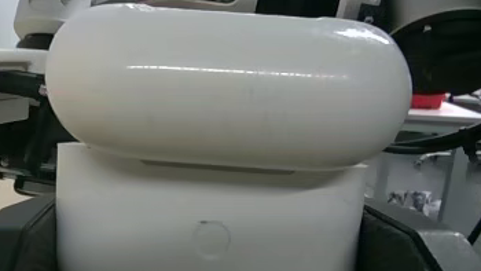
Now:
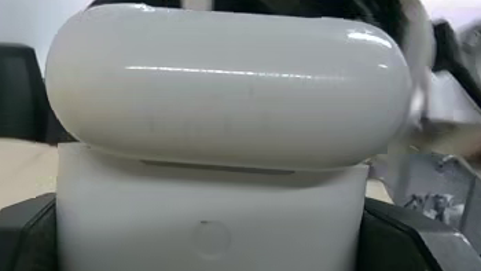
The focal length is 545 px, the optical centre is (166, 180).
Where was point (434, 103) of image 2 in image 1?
hidden
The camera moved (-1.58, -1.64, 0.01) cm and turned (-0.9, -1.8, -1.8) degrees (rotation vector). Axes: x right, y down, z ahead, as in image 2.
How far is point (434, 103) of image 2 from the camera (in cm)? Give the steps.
In image 1: hidden, so can't triangulate
Depth ≈ 20.9 cm
